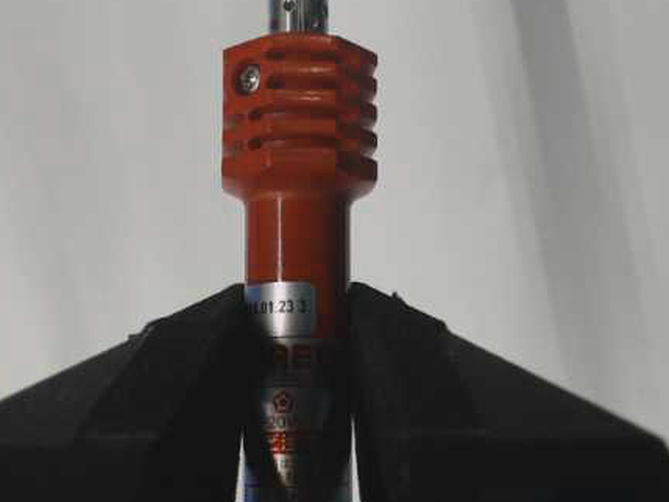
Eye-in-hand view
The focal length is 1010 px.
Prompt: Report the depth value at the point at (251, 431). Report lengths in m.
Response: 0.148

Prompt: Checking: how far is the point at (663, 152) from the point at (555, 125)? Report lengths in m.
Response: 0.029

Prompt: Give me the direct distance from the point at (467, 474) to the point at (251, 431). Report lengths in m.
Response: 0.073

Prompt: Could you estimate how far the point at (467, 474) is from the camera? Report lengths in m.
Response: 0.078

